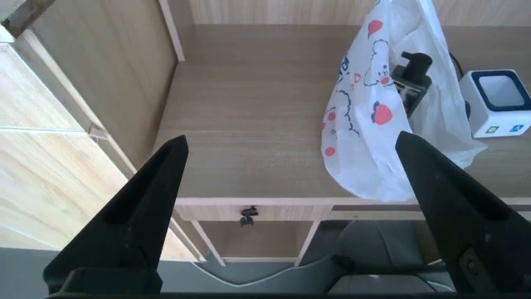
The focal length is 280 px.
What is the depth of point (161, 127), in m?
0.513
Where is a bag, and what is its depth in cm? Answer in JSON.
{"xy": [366, 119], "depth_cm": 37.4}
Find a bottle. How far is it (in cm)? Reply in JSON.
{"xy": [411, 80], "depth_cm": 44.1}
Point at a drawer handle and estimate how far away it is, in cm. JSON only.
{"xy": [247, 213], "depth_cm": 47.8}
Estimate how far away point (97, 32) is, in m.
0.361
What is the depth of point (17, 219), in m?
0.709
